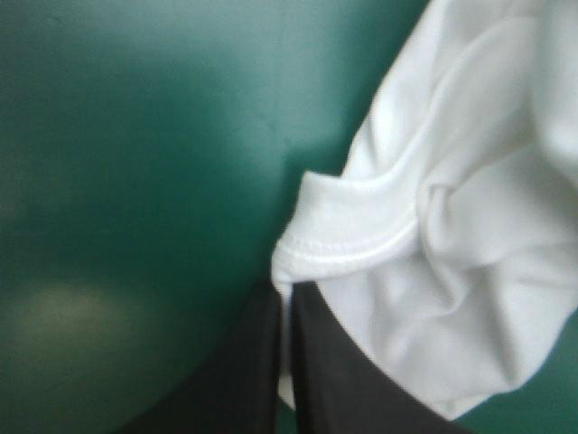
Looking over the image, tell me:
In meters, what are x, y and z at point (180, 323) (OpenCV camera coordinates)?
(-0.026, 0.032, 0.113)

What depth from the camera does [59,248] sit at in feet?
0.333

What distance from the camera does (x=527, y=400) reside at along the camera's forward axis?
14.7cm

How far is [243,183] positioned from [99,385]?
6.3 cm

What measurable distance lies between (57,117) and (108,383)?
6.7cm

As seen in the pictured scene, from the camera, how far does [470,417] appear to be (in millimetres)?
144

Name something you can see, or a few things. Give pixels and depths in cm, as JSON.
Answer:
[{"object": "stitched hem", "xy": [353, 249], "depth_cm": 10.8}]

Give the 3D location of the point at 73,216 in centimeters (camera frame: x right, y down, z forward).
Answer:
(-4.7, 0.5, 10.0)

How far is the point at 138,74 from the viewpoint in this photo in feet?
0.309

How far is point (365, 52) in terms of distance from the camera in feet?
0.338

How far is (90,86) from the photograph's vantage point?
93 mm

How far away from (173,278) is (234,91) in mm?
47

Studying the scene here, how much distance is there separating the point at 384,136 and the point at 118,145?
0.060 m

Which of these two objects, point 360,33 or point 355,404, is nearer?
point 355,404

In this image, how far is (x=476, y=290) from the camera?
12.0 cm

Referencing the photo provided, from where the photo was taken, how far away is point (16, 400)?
110 mm

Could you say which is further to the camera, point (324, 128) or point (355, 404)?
point (324, 128)
